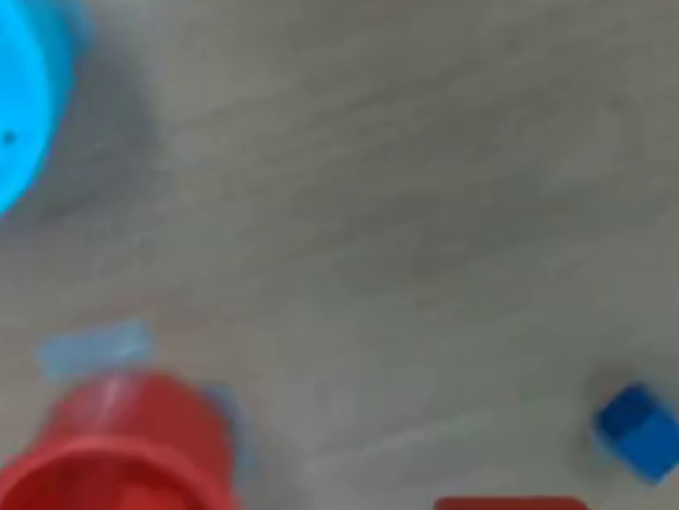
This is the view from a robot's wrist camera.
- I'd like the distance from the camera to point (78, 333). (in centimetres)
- 41.1 centimetres.
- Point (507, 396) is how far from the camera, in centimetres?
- The camera is 42.7 centimetres from point (507, 396).
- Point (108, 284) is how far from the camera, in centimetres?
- The depth is 40.4 centimetres.
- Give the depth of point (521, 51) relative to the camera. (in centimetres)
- About 38.0 centimetres from the camera.
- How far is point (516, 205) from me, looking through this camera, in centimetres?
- Looks like 40.0 centimetres.
